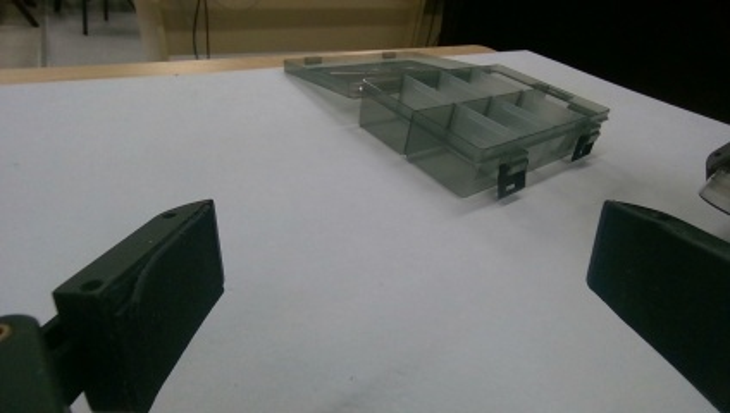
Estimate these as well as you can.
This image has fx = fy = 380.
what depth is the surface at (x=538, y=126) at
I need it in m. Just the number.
0.302
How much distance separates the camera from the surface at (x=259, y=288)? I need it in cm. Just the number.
18.1
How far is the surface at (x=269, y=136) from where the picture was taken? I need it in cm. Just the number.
29.9
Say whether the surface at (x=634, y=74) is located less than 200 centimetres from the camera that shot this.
yes
